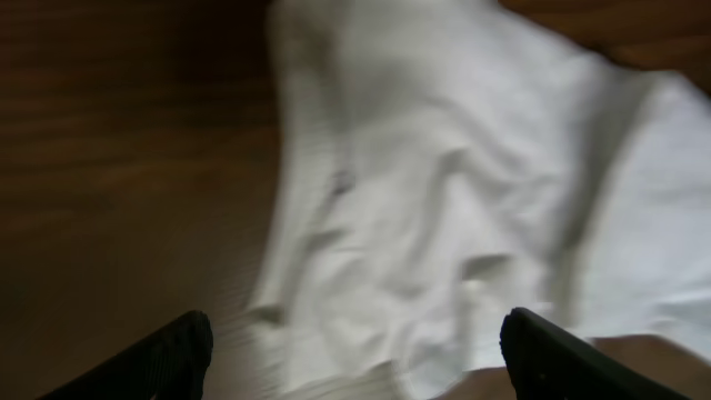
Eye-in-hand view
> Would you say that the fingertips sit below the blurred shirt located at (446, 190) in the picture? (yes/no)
yes
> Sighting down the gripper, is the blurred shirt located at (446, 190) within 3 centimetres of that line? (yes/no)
no
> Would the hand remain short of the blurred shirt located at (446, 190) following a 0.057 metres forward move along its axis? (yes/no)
yes
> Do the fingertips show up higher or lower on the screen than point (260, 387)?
higher
